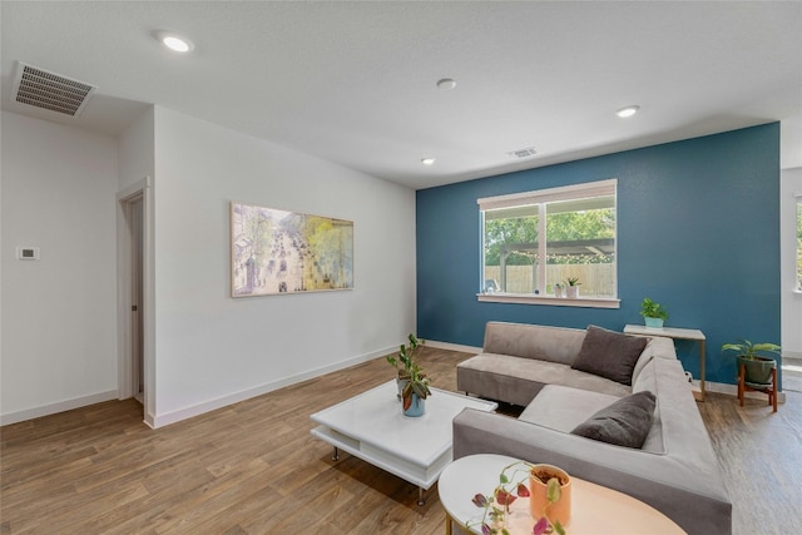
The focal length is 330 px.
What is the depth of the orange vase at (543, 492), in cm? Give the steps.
Endpoints: (550, 464), (550, 522)
Physical size ≈ 15.7 cm
Apparent size = 522 − 464 = 58 px
Depth = focal length × physical size / apparent size = 330 × 15.7 / 58 = 89.3 cm
